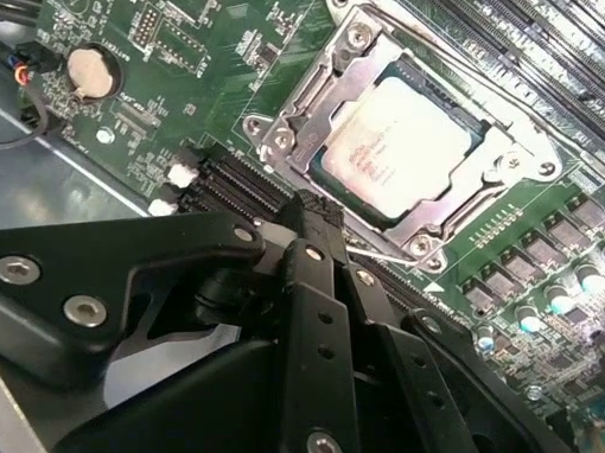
> Need depth of the point at (373, 393) from the camera. (Unit: cm)
8.8 centimeters.
> Quick one: the point at (48, 100) nearer the lens than the point at (470, 358)?
No.
> what is distance of the point at (482, 383) to the camera
(Unit: cm)
10.3 centimeters.
> If I'm looking through this camera, how far away is the point at (375, 407)? (Unit: cm)
8.5 centimeters.
> How far does the camera sit from the point at (524, 187)? (Unit: cm)
17.8 centimeters.
> Guess how far the point at (497, 238) is from the lens. (Unit: cm)
19.0 centimeters.
> How far do you reckon the point at (48, 100) is from the point at (375, 407)? (Unit: cm)
19.4 centimeters.
> How distant is the point at (470, 358) from the point at (524, 187)? (Unit: cm)
9.2 centimeters.
